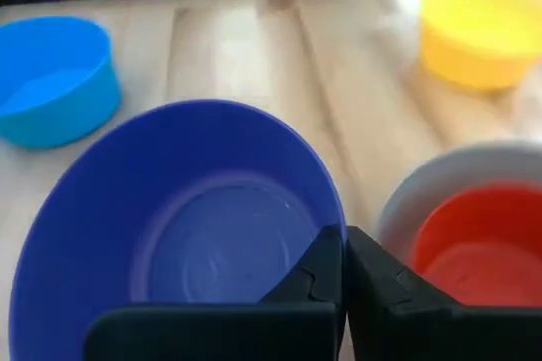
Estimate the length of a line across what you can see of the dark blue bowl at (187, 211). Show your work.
True size: about 11.4 cm
Opposite edges: (18, 267), (323, 166)
Apparent size = sqrt((323 - 18)^2 + (267 - 166)^2) = 321 px
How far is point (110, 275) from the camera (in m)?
0.138
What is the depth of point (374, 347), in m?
0.067
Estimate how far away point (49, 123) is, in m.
0.228
